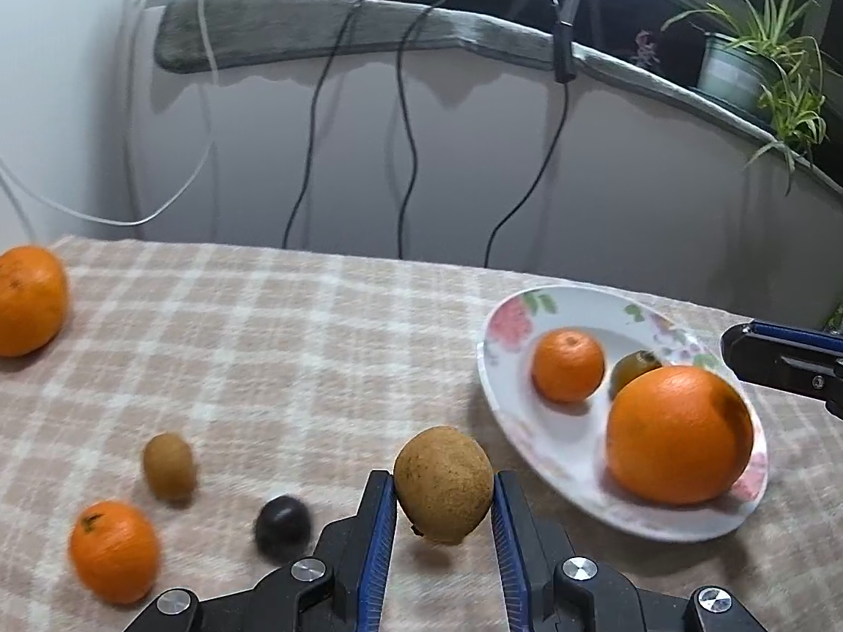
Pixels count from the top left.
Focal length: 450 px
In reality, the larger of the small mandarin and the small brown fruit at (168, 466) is the small mandarin.
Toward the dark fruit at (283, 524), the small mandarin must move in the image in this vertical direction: down.
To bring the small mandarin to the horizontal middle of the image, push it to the left.
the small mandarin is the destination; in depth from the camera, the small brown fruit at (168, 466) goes farther
